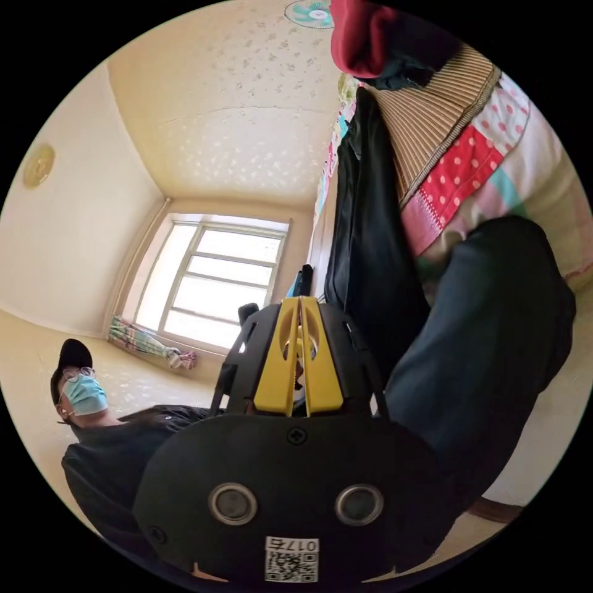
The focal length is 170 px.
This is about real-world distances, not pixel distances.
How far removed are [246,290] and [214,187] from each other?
151.7 centimetres

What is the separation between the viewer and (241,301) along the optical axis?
202.8 centimetres

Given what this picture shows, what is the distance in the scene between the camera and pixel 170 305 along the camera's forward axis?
1944mm

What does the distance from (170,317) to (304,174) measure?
2.37 meters

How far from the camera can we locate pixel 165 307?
1.93m

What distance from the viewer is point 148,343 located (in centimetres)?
150.8

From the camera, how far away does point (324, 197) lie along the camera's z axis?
3.649 ft

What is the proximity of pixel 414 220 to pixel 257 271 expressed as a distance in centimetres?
210.1

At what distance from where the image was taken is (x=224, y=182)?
1.83 m

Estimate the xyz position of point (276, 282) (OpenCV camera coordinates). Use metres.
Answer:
(-0.211, -0.236, 1.908)

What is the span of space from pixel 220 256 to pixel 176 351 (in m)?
1.32

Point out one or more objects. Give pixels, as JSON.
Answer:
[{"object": "window", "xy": [216, 278]}]

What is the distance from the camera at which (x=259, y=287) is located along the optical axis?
2.07m

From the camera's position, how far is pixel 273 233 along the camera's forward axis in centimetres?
223.9

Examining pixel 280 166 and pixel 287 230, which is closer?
pixel 280 166

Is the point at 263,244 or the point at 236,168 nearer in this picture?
the point at 236,168

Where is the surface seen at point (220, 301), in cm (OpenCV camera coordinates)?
(-92.1, -3.3, 200.6)
